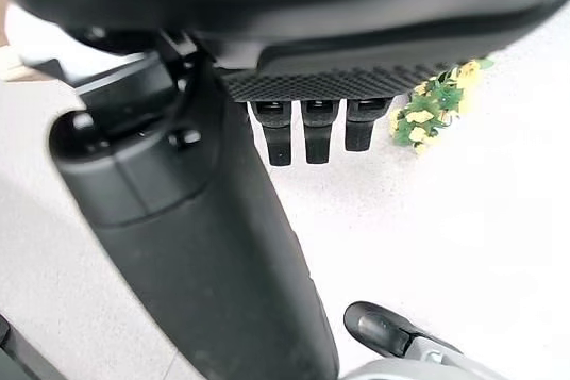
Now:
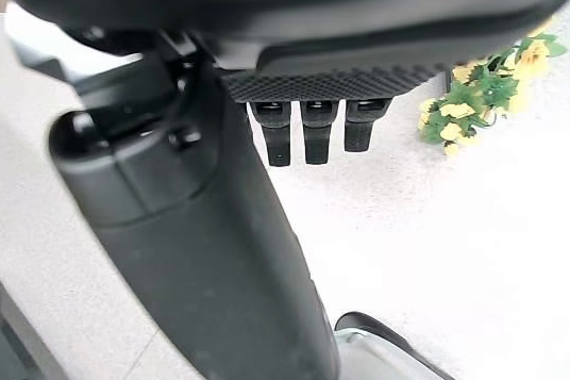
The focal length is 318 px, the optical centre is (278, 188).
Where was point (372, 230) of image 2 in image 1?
[363, 227]
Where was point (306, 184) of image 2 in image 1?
[300, 195]
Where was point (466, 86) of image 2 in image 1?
[423, 96]
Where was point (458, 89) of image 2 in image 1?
[418, 99]
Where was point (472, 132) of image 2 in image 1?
[435, 132]
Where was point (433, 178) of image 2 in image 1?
[408, 175]
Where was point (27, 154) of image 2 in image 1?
[27, 202]
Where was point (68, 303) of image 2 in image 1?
[88, 338]
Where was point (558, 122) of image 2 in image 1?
[503, 116]
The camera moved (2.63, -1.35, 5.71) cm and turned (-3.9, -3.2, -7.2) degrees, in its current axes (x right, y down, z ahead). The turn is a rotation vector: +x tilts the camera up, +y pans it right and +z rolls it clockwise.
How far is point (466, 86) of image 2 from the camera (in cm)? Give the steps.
Same point in image 1: (423, 96)
Lens distortion: small
Corrected for the turn = (423, 96) rotated by (3.9, 3.2, 7.2) degrees = (461, 90)
Shift in x = 461 - 466 = -5 px, too small to triangulate
Depth by eye ≈ 38.9 cm
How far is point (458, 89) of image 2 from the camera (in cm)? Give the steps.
Same point in image 1: (418, 99)
Lens distortion: small
Corrected for the turn = (418, 99) rotated by (3.9, 3.2, 7.2) degrees = (455, 93)
Shift in y = 93 - 89 = 4 px, too small to triangulate
Depth by eye ≈ 40.3 cm
